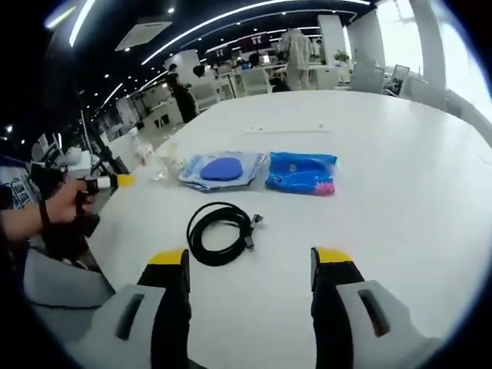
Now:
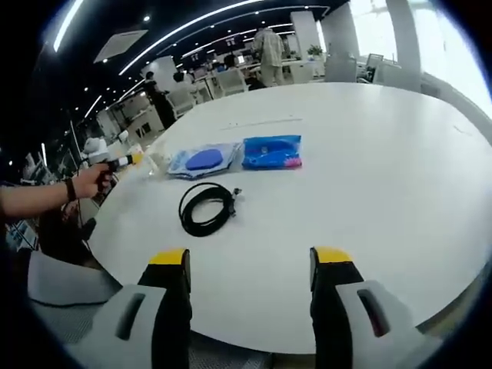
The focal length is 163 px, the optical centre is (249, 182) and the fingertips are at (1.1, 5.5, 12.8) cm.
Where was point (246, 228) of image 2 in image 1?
[264, 265]
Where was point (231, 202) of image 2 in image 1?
[248, 231]
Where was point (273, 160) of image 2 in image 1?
[302, 182]
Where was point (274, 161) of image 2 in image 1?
[304, 184]
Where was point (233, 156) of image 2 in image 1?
[256, 172]
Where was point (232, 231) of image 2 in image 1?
[248, 265]
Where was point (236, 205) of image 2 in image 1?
[254, 235]
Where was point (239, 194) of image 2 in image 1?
[259, 222]
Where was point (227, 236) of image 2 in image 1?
[241, 271]
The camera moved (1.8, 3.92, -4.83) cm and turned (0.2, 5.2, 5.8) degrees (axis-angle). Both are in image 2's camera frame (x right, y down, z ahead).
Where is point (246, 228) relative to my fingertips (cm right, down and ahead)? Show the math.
Match in image 1: (264, 265)
Lens distortion: too large to triangulate
Depth by eye ≈ 24.9 cm
Right of the camera ≈ -0.4 cm
Down from the camera ≈ 7.3 cm
Offset = (right, down, depth) - fingertips = (-0.4, 7.3, 24.9) - (1.1, 5.5, 12.8) = (-1.5, 1.8, 12.1) cm
Between the fingers? no
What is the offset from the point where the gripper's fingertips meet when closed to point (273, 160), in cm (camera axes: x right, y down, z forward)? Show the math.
Match in image 1: (302, 182)
Lens distortion: small
Without the rotation = (302, 182) rotated by (-0.2, -5.2, -5.8) degrees = (286, 178)
Shift in y = 178 - 160 = 18 px
Pixels from centre = 178 - 182 = -4 px
Depth = (focal length * move down - pixels from centre * move ahead) / shift = (163 * 3.92 - (-4) * (-4.83)) / 18 = (638.96 - 19.32) / 18 = 619.64 / 18 = 34.4 cm
Right of the camera = (x - centre x) * depth / focal length = (273 - 249) * 34.4 / 163 = 5.1 cm
Down from the camera = (y - centre y) * depth / focal length = (160 - 182) * 34.4 / 163 = -4.6 cm
Offset = (right, down, depth) - fingertips = (5.1, -4.6, 34.4) - (1.1, 5.5, 12.8) = (4.0, -10.1, 21.6) cm
Between the fingers? no
